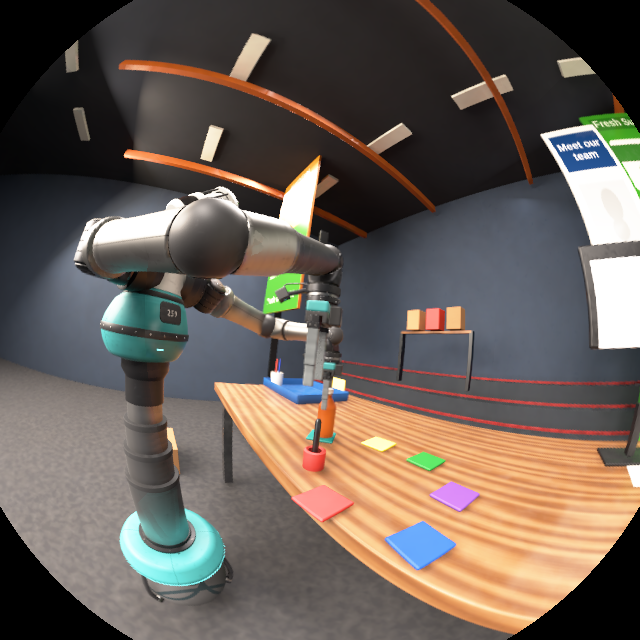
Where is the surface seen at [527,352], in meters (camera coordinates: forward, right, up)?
(1.566, 2.123, -0.333)

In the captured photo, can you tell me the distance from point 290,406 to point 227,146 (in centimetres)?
282.8

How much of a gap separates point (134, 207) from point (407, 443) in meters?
4.234

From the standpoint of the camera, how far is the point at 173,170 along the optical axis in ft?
7.243

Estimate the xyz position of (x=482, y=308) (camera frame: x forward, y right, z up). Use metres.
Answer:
(2.082, 1.858, 0.131)

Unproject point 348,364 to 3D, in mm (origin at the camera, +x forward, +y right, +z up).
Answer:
(3514, 457, -714)

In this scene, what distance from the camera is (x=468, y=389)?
55.03 inches

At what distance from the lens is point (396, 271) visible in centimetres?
324.3

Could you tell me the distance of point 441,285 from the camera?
8.462ft

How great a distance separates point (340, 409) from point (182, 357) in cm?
275.3

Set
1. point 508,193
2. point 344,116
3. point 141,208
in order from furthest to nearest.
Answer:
point 141,208, point 508,193, point 344,116

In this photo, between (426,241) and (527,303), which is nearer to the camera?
(527,303)

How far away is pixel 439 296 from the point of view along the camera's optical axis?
2589 millimetres

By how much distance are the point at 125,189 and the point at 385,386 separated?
4.933 metres

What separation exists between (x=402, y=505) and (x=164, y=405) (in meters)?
3.068

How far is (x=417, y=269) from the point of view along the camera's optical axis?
2.924 m

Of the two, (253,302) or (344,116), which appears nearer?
(344,116)

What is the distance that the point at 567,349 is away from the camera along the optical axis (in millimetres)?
1179

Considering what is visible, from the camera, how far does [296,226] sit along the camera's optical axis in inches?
87.61

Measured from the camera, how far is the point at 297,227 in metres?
2.198

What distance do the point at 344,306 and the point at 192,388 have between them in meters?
2.990

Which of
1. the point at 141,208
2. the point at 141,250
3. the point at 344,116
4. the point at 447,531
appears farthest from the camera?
the point at 141,208

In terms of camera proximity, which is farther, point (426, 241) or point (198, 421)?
point (426, 241)
